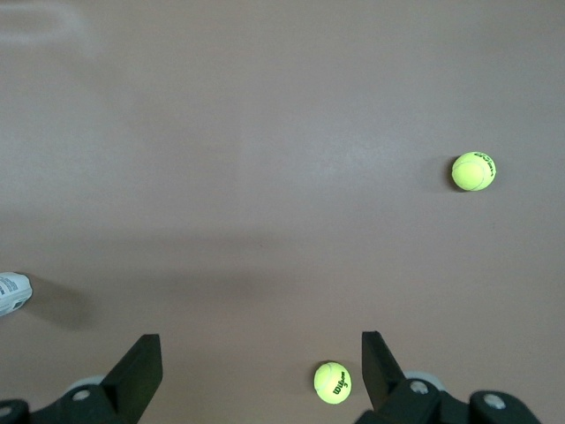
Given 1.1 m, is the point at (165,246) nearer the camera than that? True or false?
True
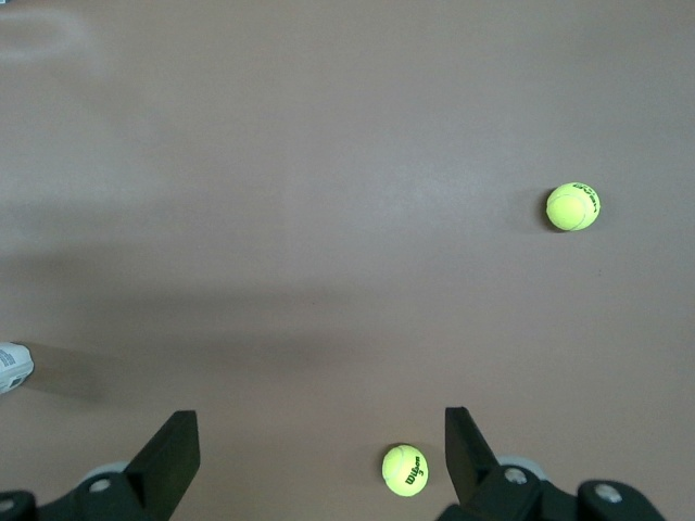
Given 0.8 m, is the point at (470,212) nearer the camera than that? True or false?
True
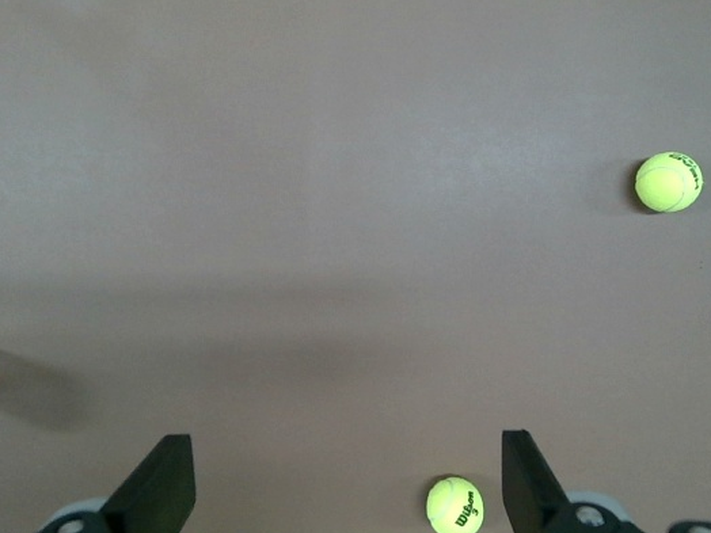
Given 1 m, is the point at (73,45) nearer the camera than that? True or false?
True
